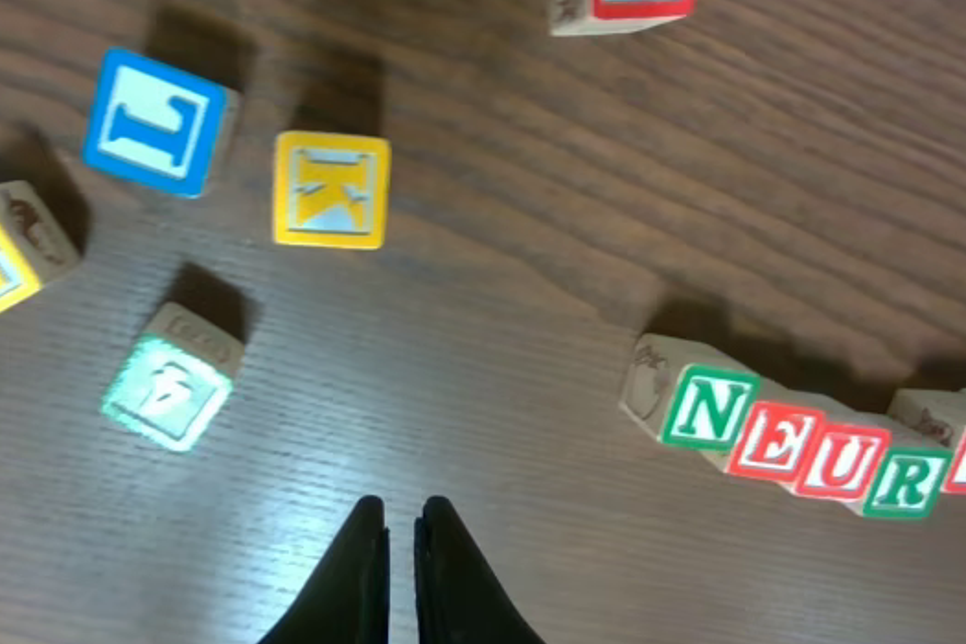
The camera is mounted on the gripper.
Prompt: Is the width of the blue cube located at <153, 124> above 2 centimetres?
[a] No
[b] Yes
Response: [b] Yes

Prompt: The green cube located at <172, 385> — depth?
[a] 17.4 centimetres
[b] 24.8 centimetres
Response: [a] 17.4 centimetres

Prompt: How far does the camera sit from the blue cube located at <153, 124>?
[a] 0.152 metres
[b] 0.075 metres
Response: [a] 0.152 metres

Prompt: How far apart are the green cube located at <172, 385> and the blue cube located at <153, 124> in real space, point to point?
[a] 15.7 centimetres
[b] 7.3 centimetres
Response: [b] 7.3 centimetres

